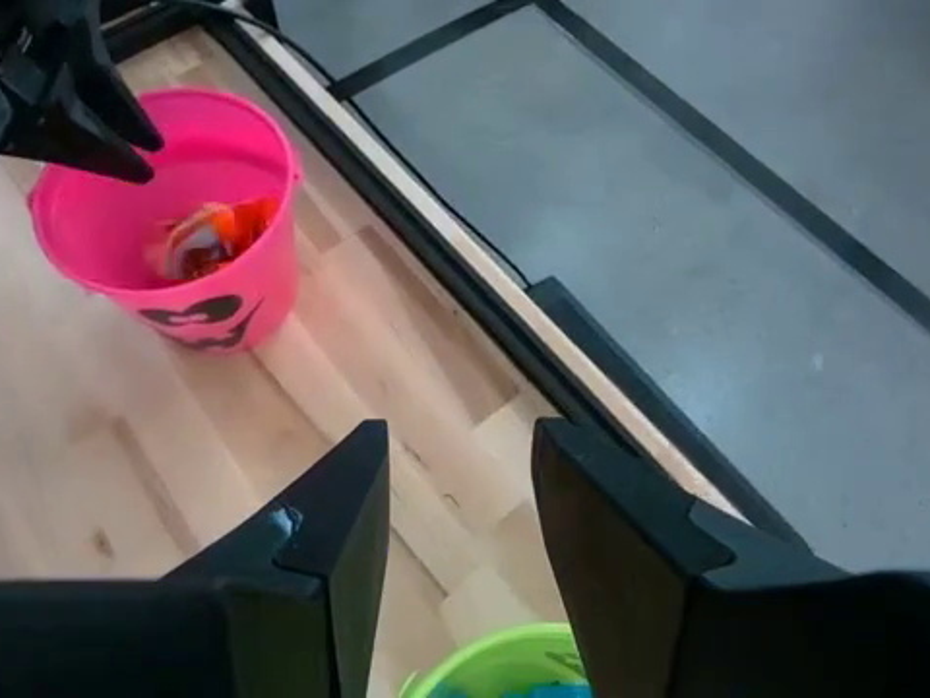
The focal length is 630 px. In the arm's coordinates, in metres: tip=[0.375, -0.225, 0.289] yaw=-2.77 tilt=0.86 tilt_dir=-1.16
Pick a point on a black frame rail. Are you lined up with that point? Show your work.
Black frame rail: pixel (440, 253)
Going straight down, the gripper lands at: (459, 618)
Offset right in the picture ≈ -0.006 m
Offset up in the picture ≈ 0.237 m
Picture right, in the arm's axes = (cos(yaw), sin(yaw)) = (cos(-2.77), sin(-2.77)) = (-0.932, -0.363)
Picture up, in the arm's axes = (-sin(yaw), cos(yaw)) = (0.363, -0.932)
Move = offset right · picture right + offset up · picture up = -0.006 · (-0.932, -0.363) + 0.237 · (0.363, -0.932) = (0.092, -0.219) m
New position = tip + move = (0.375, -0.225) + (0.092, -0.219) = (0.467, -0.444) m
Distance to move = √(0.092² + (-0.219)²) = 0.238 m
Lined up (within 0.02 m)? 0.238 ≥ 0.02, so no
